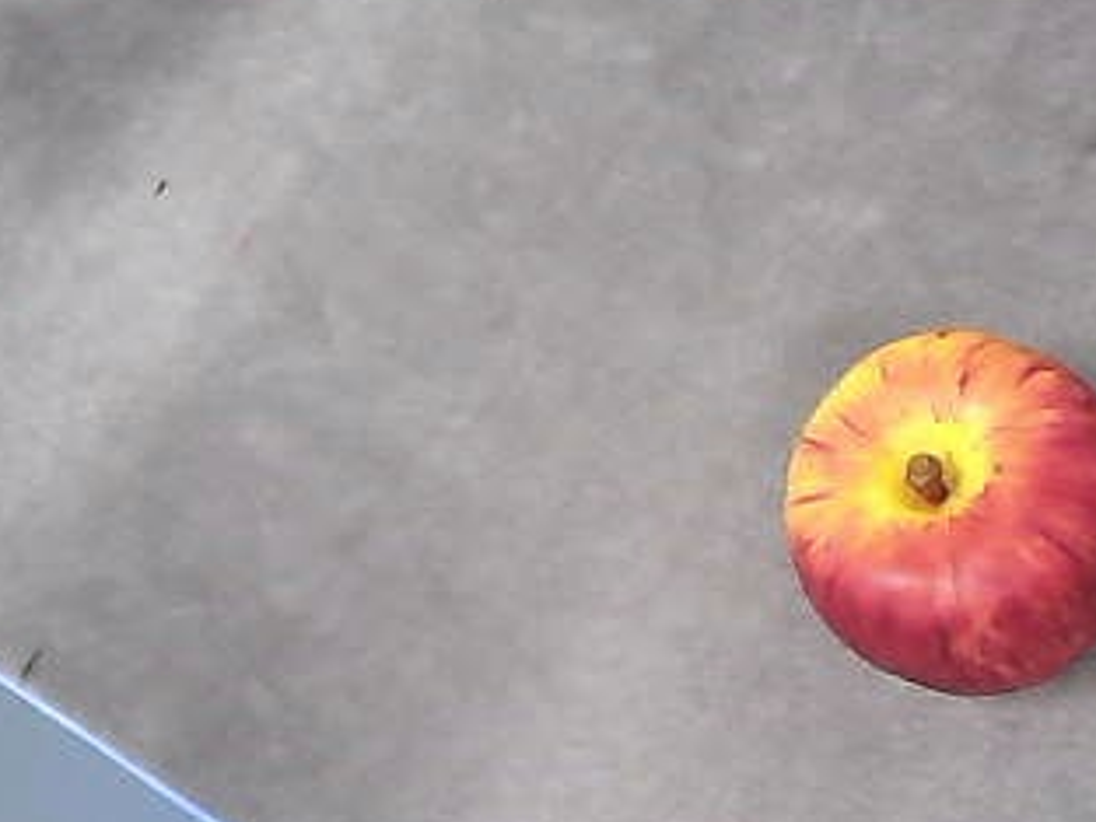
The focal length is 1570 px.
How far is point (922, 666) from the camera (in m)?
0.32
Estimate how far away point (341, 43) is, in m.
0.49
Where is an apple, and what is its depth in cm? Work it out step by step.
Position in the image: (957, 494)
Edge pixels: (886, 669), (1042, 356)
Span in pixels = √((1042 − 886)² + (669 − 356)²) = 350 px
Actual span ≈ 6.8 cm
Distance = focal length × actual span ÷ span in pixels = 1570 × 6.8 ÷ 350 = 30.5 cm
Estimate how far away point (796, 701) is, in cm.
36.7
